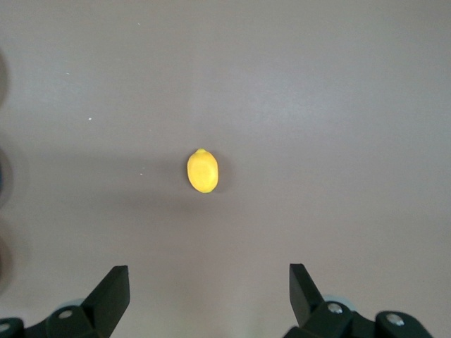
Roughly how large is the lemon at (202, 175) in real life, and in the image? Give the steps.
Physical size: about 8.9 cm
Opposite edges: (202, 148), (202, 192)
Size in the image = 192 - 148 = 44 px
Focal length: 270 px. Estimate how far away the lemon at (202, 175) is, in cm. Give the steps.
Distance = focal length * physical size / size in the image = 270 * 8.9 / 44 = 54.6 cm
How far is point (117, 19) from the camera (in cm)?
54.4
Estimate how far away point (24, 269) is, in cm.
63.8
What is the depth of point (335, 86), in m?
0.553
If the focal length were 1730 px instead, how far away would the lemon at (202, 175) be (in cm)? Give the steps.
Distance = focal length * physical size / size in the image = 1730 * 8.9 / 44 = 349.9 cm
